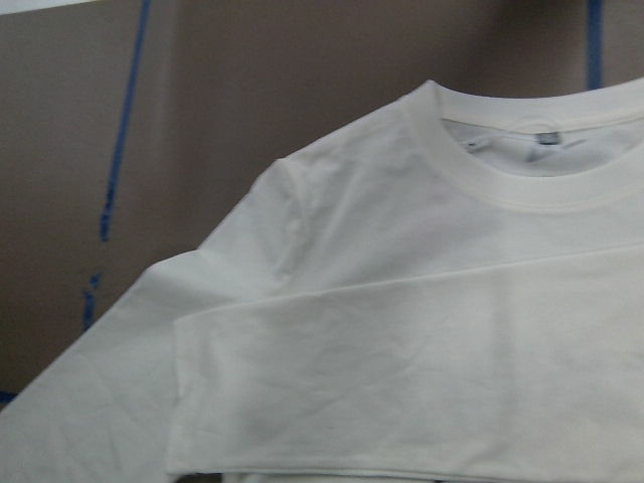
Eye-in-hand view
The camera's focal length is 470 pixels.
[request] Depth comparison between the point at (225, 56) and the point at (455, 444): which is farther?
[reply] The point at (225, 56).
[request] Measure how much further back the point at (233, 327) is relative to the point at (488, 398). In cm, please. No need to be exact.
[reply] 6 cm.
[request] I want to know how far the point at (78, 349) is from the camera. In cm, please. No need to be exact.
[reply] 40 cm.
[request] Estimate the true distance between the point at (455, 444) and the point at (225, 56). In cm, please. No need to be exact.
[reply] 37 cm.
